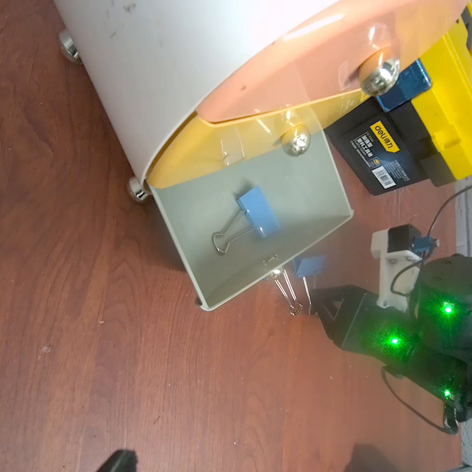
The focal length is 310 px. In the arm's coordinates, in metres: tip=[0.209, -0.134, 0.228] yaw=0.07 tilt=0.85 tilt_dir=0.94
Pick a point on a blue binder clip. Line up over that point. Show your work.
Blue binder clip: pixel (252, 201)
Where the gripper would land: (100, 374)
Error right in the picture ~ 0.139 m
Error up in the picture ~ 0.170 m
Picture right, in the arm's axes = (cos(yaw), sin(yaw)) = (cos(0.07), sin(0.07)) = (0.998, 0.070)
Picture up, in the arm's axes = (-sin(yaw), cos(yaw)) = (-0.070, 0.998)
Move = error right * picture right + error up * picture up = 0.139 * (0.998, 0.070) + 0.170 * (-0.070, 0.998) = (0.127, 0.179) m
Goal = tip + move = (0.209, -0.134) + (0.127, 0.179) = (0.336, 0.045) m
Distance to move = sqrt(0.127**2 + 0.179**2) = 0.219 m
Already lined up (within 0.02 m)? 0.219 >= 0.02, so no
